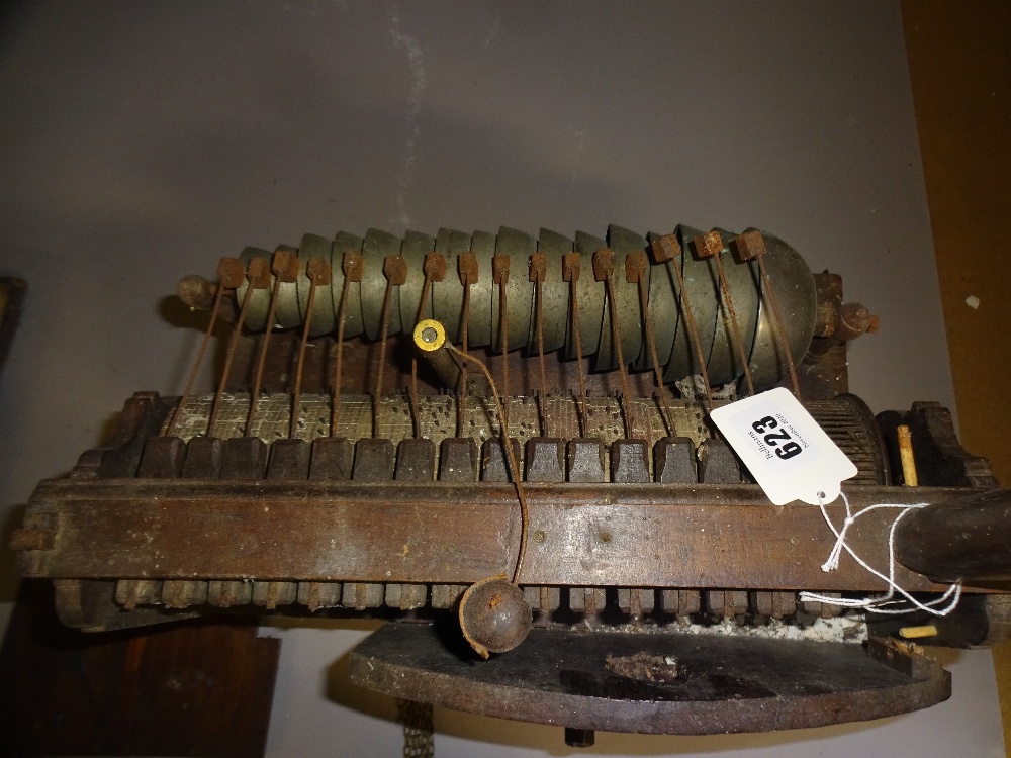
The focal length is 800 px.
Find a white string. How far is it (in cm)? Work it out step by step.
Position in the image: (890, 579)
Opposite edges: (819, 506), (946, 613)
Apparent size = √((946 − 819)² + (613 − 506)²) = 166 px
Actual size ≈ 7.0 cm
Depth = focal length × actual size / apparent size = 800 × 7.0 / 166 = 33.7 cm
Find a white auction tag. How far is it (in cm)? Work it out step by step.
Position in the image: (785, 448)
Opposite edges: (730, 404), (838, 492)
Apparent size = √((838 − 730)² + (492 − 404)²) = 139 px
Actual size ≈ 6.0 cm
Depth = focal length × actual size / apparent size = 800 × 6.0 / 139 = 34.5 cm
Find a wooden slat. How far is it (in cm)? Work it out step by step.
Position in the image: (460, 537)
Opposite edges: (35, 508), (962, 494)
Apparent size = √((962 − 35)² + (508 − 494)²) = 927 px
Actual size ≈ 38.6 cm
Depth = focal length × actual size / apparent size = 800 × 38.6 / 927 = 33.3 cm
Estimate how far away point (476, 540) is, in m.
0.33
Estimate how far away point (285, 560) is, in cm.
33.7
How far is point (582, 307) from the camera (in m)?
0.43
